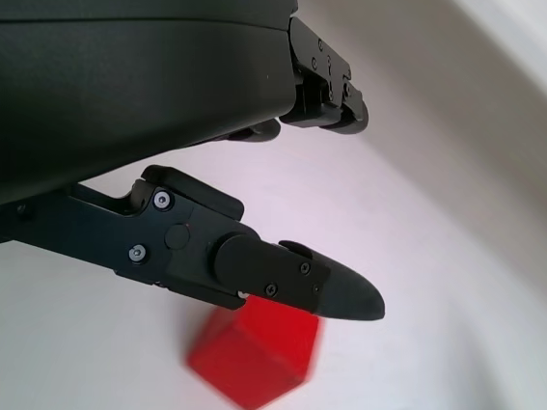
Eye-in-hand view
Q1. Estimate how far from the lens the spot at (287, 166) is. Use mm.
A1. Approximately 333 millimetres

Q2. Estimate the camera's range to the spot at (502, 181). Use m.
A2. Approximately 0.50 metres

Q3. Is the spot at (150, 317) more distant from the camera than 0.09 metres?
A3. Yes

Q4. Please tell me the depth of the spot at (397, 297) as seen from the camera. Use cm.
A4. Approximately 33 centimetres

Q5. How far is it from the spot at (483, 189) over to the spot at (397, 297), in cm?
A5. Approximately 26 centimetres

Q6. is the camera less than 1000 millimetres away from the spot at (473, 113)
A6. Yes

